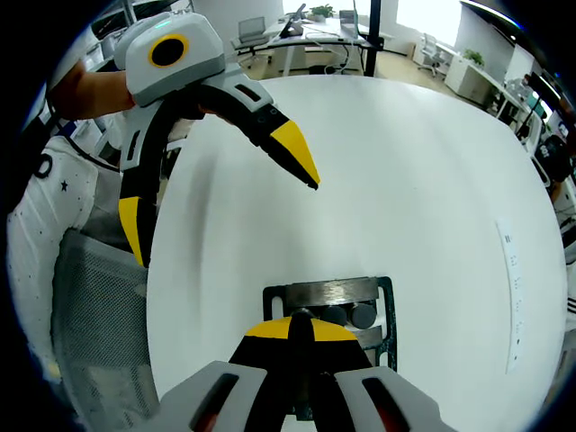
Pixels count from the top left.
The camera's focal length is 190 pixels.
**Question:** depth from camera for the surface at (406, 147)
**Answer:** roughly 263 millimetres

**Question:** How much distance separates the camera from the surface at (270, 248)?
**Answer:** roughly 220 millimetres

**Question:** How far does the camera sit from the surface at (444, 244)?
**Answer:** roughly 196 millimetres

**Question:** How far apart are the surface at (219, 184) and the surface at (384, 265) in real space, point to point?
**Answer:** roughly 250 millimetres

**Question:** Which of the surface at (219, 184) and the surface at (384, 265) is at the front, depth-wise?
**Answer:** the surface at (384, 265)

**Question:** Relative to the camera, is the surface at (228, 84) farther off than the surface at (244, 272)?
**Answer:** no

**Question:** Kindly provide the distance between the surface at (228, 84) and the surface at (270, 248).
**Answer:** roughly 175 millimetres

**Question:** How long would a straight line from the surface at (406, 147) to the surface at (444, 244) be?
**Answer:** roughly 171 millimetres

